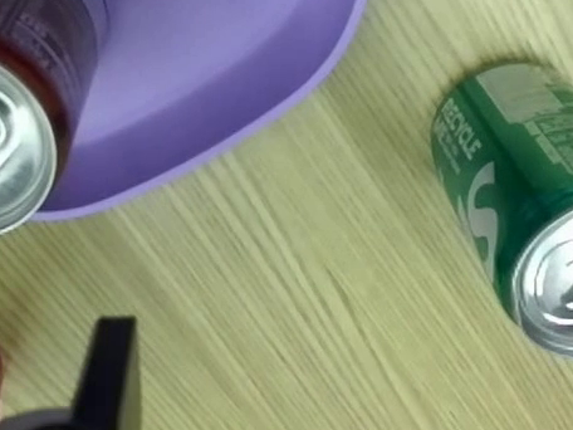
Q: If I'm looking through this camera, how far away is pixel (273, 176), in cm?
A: 35.5 cm.
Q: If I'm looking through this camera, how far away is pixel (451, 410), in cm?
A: 42.0 cm.
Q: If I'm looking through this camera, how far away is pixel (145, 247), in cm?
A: 36.7 cm.
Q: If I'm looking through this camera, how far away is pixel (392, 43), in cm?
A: 33.2 cm.
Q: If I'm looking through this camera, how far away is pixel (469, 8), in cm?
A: 32.8 cm.
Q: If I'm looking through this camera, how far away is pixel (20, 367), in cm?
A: 39.5 cm.
